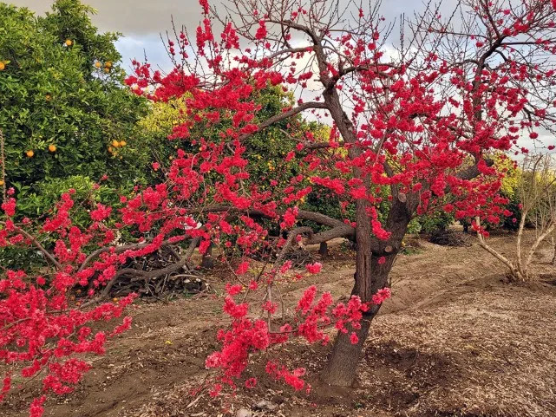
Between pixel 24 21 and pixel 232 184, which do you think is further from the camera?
pixel 24 21

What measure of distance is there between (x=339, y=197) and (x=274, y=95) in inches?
139

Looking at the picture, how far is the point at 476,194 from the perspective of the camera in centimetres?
588

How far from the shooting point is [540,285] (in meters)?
10.1

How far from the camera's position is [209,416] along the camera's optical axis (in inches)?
165

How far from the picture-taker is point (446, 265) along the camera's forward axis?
12.6 meters

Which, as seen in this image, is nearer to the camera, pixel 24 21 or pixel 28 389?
pixel 28 389

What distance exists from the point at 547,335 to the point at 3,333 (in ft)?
25.5

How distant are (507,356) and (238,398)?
4.17 meters

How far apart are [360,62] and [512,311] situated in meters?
6.23

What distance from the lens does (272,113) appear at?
12024 mm

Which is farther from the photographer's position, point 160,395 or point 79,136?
point 79,136

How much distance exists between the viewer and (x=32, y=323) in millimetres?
3063

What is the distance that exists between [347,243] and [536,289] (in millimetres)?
6764

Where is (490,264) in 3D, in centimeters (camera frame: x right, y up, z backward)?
(682, -181, -1312)

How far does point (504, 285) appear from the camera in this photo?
1019 centimetres

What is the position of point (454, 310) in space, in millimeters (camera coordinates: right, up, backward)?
(3523, -2039, -8123)

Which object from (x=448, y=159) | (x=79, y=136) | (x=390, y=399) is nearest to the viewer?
(x=448, y=159)

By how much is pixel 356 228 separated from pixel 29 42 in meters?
6.58

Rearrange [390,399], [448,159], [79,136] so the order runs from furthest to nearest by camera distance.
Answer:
[79,136] → [390,399] → [448,159]

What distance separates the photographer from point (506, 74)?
576 centimetres

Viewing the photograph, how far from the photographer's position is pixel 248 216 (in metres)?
4.58

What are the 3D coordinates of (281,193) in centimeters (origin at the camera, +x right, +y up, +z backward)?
(9, 39, -1090)
